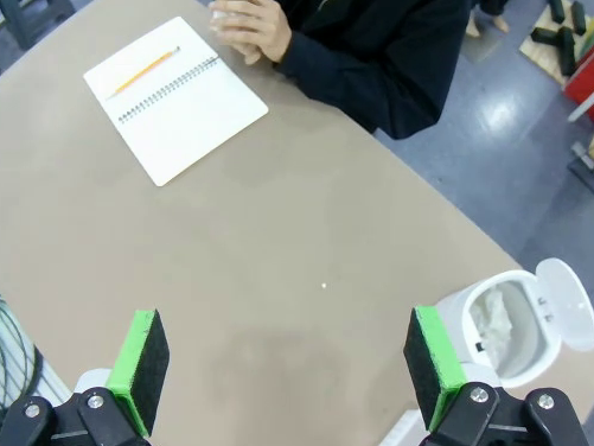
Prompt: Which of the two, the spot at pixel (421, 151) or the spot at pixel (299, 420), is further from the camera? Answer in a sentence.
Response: From the camera's viewpoint, the farther of the spot at pixel (421, 151) and the spot at pixel (299, 420) is the spot at pixel (421, 151).

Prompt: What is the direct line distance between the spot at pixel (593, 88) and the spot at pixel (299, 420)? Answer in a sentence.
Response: Measured in 3D, the distance from the spot at pixel (593, 88) to the spot at pixel (299, 420) is 202.0 centimeters.

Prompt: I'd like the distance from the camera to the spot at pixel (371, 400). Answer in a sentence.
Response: The spot at pixel (371, 400) has a depth from the camera of 54.4 centimeters.

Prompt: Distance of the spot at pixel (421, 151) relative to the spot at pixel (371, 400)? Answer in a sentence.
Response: Measured in 3D, the distance from the spot at pixel (371, 400) to the spot at pixel (421, 151) is 130.4 centimeters.

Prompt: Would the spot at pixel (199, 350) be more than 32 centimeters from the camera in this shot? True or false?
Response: true

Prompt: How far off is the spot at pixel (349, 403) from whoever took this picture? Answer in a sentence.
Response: The spot at pixel (349, 403) appears at a camera distance of 54.2 centimeters.

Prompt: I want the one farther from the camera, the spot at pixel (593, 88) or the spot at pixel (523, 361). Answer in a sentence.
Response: Given the spot at pixel (593, 88) and the spot at pixel (523, 361), the farther one from the lens is the spot at pixel (593, 88).

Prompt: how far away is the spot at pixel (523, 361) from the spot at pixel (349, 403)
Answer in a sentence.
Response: Measured point to point, the spot at pixel (349, 403) and the spot at pixel (523, 361) are 23.7 centimeters apart.

